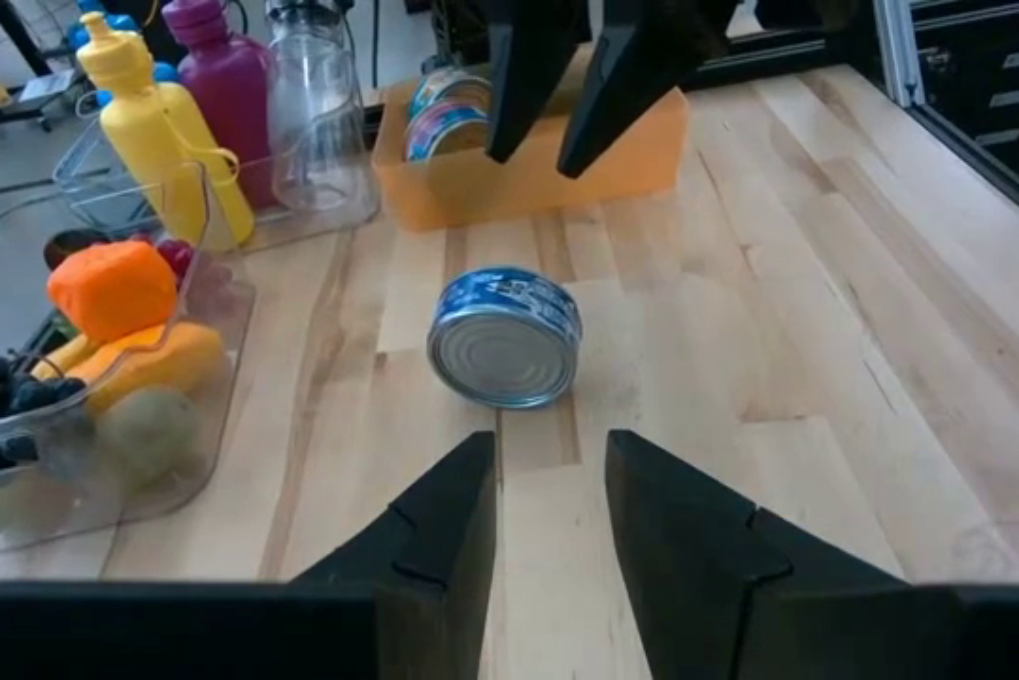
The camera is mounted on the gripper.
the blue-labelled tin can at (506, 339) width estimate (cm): 8.2
